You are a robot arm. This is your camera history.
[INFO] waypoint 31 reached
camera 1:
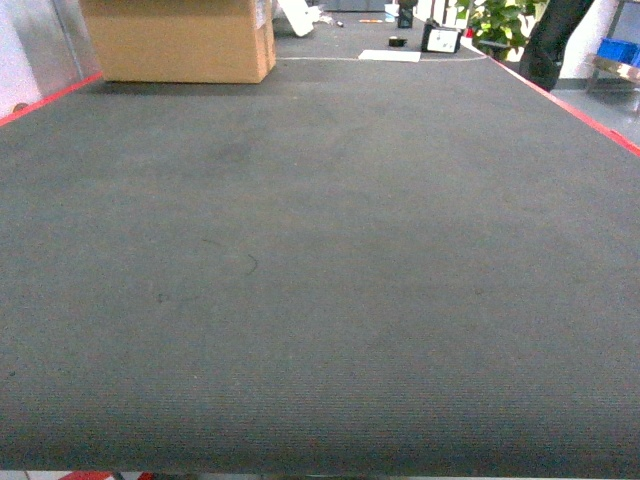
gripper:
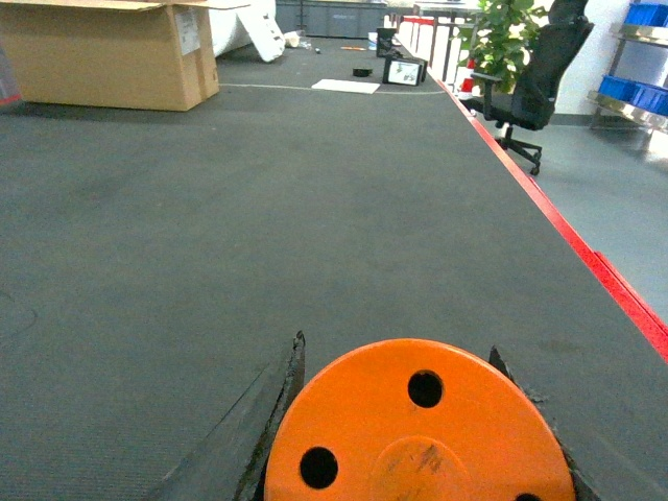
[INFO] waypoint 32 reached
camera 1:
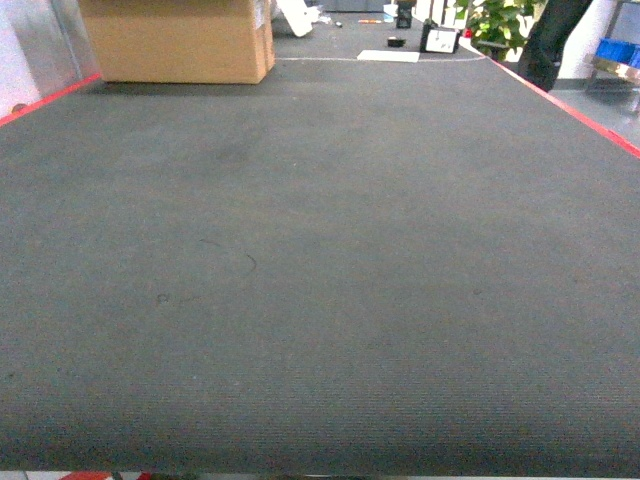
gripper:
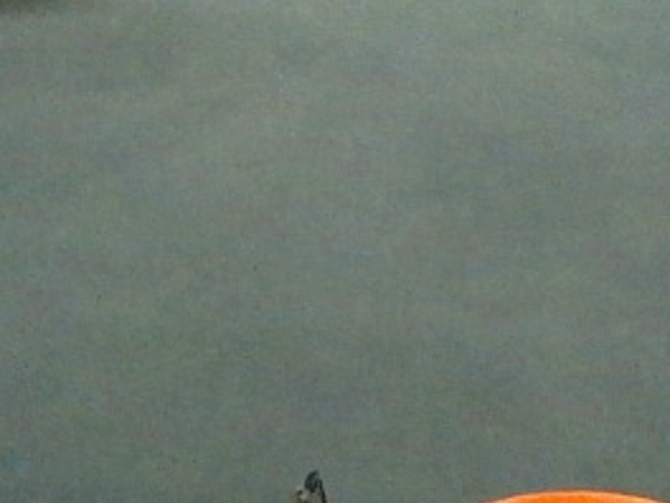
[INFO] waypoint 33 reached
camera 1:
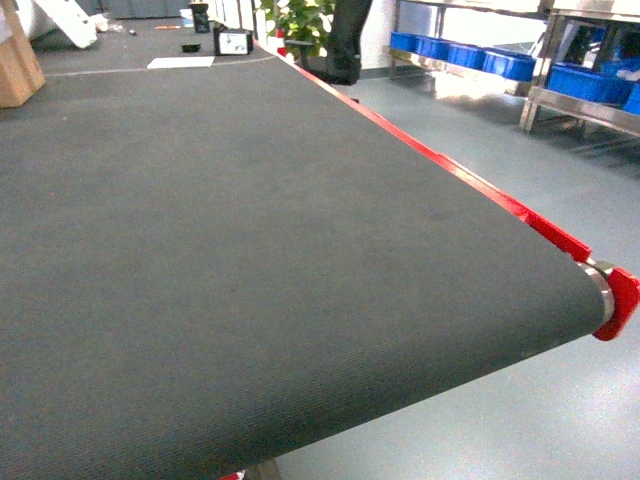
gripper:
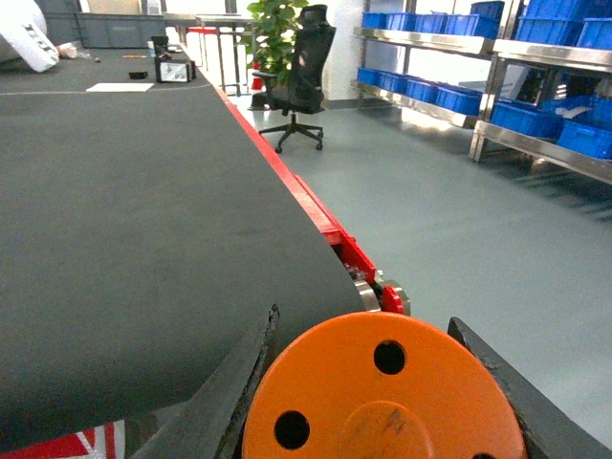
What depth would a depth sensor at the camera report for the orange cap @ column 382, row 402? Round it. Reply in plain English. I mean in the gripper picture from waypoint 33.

Along the camera's viewing axis, the orange cap @ column 382, row 402 is 0.07 metres out.

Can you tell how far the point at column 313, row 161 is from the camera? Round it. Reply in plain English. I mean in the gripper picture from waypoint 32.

Looking through the camera, the point at column 313, row 161 is about 0.78 metres away.

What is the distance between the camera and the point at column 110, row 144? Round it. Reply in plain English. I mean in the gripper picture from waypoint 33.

Relative to the camera, the point at column 110, row 144 sits at a depth of 0.91 metres.

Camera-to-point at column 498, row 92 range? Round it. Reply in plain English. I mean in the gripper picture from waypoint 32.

The camera sees the point at column 498, row 92 at a depth of 0.92 metres.

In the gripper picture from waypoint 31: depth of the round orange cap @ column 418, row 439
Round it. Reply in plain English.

The round orange cap @ column 418, row 439 is at a depth of 0.07 metres.

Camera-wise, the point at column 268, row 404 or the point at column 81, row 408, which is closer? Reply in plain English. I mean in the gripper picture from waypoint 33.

Of the point at column 268, row 404 and the point at column 81, row 408, the camera is closer to the point at column 268, row 404.

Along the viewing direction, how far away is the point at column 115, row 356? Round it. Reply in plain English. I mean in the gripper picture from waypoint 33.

Measured from the camera, the point at column 115, row 356 is 0.37 metres away.

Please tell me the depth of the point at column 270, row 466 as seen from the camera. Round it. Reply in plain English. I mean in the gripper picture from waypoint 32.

In camera coordinates, the point at column 270, row 466 has a depth of 0.46 metres.

